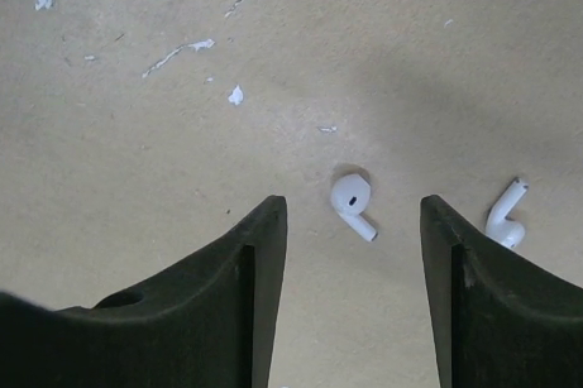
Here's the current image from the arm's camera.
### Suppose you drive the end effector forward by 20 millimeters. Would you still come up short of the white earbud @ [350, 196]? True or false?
true

